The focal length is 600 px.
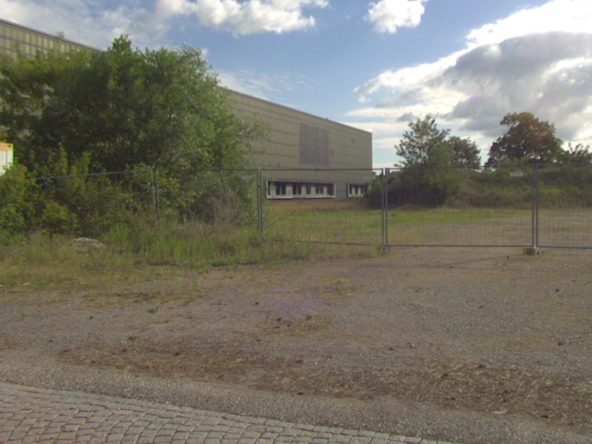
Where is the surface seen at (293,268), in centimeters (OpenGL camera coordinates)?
(-2, -87, -1175)

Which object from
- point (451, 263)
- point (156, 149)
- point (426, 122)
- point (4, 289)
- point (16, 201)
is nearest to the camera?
point (4, 289)

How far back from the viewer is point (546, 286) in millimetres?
8905

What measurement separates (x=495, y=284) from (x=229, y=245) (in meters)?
7.05

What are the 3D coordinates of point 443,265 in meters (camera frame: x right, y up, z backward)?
(2.90, -0.82, -11.68)

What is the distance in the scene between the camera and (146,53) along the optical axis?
73.8 ft

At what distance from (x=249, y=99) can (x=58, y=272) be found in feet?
148

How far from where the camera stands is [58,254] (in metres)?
13.6

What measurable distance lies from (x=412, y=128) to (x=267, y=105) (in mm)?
14564

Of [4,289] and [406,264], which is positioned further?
[406,264]

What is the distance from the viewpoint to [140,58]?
2043 centimetres

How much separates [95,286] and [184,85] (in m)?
12.1

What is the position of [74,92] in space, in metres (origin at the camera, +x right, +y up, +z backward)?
(-7.05, 4.06, -19.82)

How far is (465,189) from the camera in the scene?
2129 inches

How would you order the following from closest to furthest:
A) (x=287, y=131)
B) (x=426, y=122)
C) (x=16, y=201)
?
1. (x=16, y=201)
2. (x=426, y=122)
3. (x=287, y=131)

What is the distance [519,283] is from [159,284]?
19.0ft

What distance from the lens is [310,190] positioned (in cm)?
6886

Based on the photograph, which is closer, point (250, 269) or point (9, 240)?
point (250, 269)

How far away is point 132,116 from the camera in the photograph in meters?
19.7

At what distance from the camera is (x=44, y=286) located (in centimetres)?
996

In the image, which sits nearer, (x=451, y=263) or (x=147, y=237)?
(x=451, y=263)

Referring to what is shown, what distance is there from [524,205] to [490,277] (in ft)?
146

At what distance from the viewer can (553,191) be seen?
5613 centimetres
